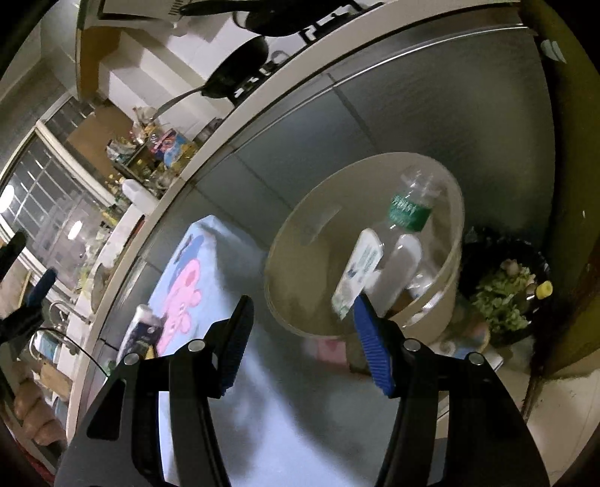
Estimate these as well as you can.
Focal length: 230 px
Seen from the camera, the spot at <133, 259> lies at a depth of 71.2cm.
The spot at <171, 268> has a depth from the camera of 45.0cm.
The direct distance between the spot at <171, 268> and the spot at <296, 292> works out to 33.3cm.
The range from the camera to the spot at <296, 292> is 27.3cm.
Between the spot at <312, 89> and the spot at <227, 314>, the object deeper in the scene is the spot at <312, 89>.
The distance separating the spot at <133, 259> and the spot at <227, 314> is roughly 77.5cm.
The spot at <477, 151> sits 29.7cm from the camera.
